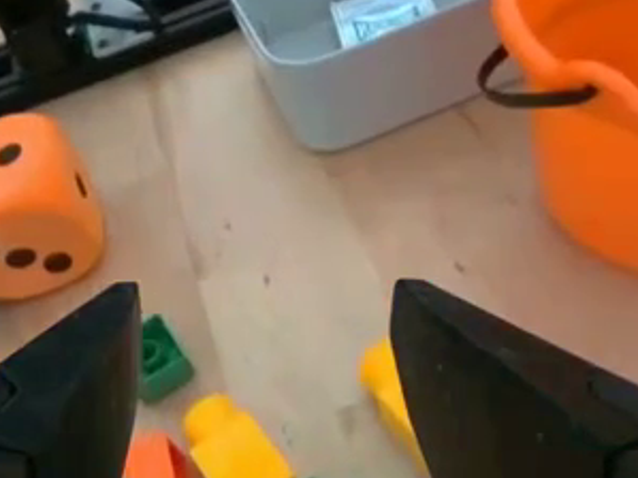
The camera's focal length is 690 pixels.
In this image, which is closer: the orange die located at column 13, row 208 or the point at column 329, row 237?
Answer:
orange die located at column 13, row 208
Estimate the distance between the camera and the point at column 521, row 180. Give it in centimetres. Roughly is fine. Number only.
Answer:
40
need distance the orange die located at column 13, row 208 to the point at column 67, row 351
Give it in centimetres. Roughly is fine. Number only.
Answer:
29
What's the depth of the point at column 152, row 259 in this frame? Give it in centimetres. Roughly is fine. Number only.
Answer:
40
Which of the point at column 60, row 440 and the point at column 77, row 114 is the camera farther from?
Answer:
point at column 77, row 114
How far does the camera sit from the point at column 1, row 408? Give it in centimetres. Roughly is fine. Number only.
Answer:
6
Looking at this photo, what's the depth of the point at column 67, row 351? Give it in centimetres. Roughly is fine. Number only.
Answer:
8
